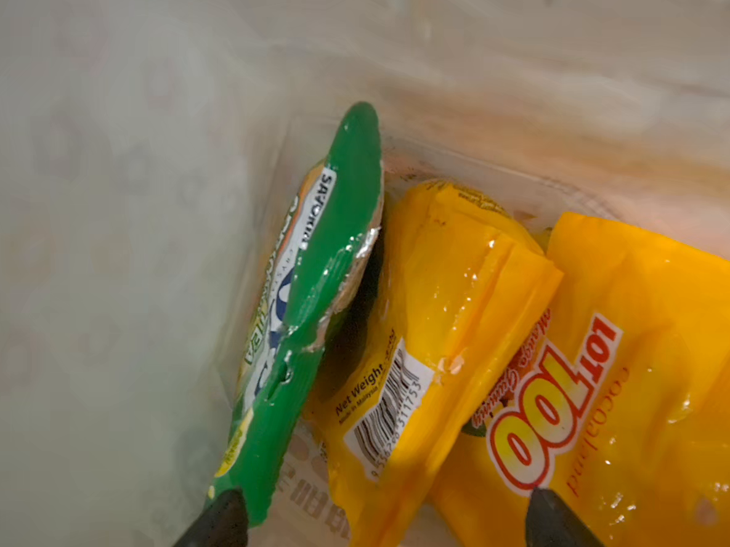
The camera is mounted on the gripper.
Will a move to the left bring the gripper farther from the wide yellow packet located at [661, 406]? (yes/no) yes
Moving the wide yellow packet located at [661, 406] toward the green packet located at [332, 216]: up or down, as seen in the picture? up
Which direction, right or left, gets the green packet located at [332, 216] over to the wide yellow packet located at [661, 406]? right
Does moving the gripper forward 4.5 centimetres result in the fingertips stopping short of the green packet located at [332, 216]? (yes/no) yes
